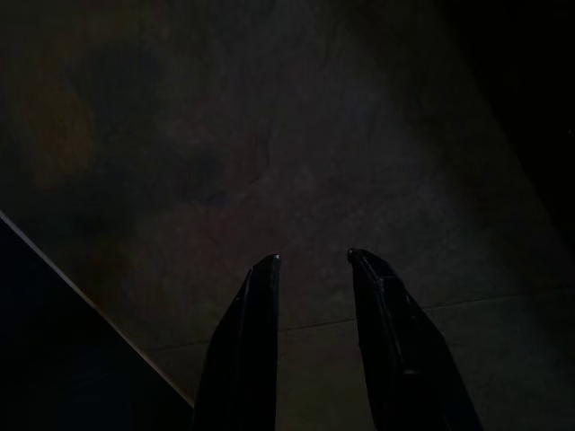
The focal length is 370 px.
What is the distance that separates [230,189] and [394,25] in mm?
149

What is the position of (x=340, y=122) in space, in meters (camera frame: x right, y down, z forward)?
(0.032, -0.052, 0.214)

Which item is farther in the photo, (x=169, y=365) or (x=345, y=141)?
(x=169, y=365)

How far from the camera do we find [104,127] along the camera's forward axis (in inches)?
11.37

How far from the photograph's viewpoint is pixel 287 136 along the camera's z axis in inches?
9.11

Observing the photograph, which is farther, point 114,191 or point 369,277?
point 114,191

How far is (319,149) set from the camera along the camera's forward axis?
0.23 m

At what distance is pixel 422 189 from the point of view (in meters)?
0.21

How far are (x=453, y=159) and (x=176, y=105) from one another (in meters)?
0.18

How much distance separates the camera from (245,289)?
3.64 inches

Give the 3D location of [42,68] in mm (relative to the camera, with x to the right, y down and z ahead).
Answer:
(-197, -115, 293)

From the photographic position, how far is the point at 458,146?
0.19 m

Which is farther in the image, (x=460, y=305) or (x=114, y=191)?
(x=114, y=191)

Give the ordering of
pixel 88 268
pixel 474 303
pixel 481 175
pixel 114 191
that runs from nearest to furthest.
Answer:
1. pixel 481 175
2. pixel 474 303
3. pixel 114 191
4. pixel 88 268

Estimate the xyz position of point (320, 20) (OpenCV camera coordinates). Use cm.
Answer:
(1.9, -10.4, 19.8)

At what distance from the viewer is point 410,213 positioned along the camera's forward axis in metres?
0.22

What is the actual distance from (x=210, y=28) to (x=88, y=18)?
0.10 m

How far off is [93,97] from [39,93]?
0.07m

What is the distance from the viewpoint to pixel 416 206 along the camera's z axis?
0.21 metres

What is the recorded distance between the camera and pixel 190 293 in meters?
0.32

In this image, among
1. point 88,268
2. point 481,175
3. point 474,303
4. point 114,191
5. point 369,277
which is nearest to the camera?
point 369,277

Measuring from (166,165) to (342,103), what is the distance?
146 mm

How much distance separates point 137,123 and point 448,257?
0.24 metres
